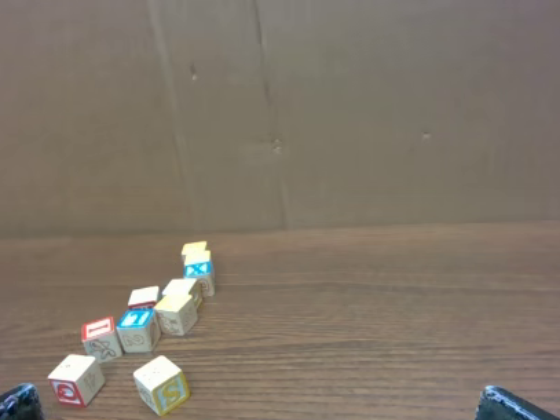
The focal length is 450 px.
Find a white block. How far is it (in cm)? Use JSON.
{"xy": [102, 346], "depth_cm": 42.2}
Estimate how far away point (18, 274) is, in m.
0.659
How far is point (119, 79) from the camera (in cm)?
62.9
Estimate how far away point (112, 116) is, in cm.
65.8
